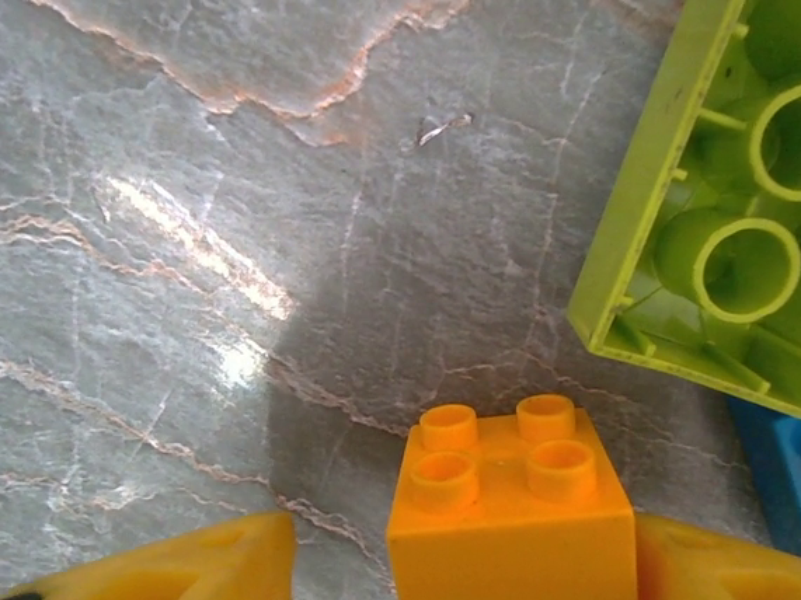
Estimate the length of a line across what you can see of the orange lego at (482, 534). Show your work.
Actual size ≈ 3.1 cm
Edges: (387, 534), (633, 534)
Size in the image = 633 - 387 = 246 px
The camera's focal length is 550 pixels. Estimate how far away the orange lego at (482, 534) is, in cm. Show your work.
Distance = focal length × actual size / size in the image = 550 × 3.1 / 246 = 6.9 cm
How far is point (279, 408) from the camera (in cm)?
9.9
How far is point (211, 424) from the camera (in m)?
0.101
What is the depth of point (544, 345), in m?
0.095
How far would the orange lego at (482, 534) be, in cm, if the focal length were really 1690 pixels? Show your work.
Distance = focal length × actual size / size in the image = 1690 × 3.1 / 246 = 21.3 cm
